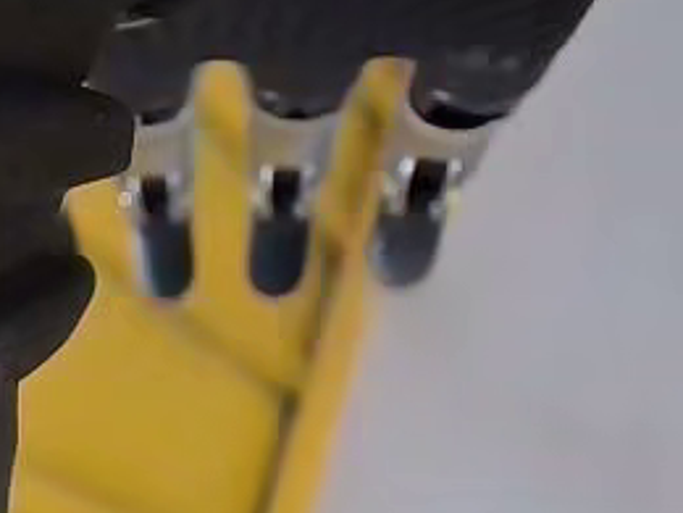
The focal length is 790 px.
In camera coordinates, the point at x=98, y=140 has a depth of 2.3 in.
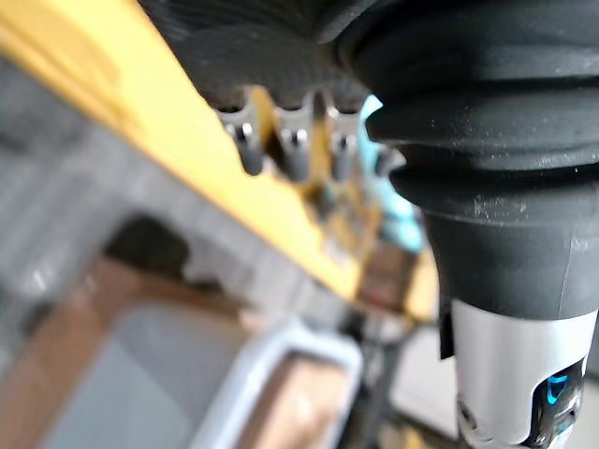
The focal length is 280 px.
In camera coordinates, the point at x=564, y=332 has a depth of 2.9 in.
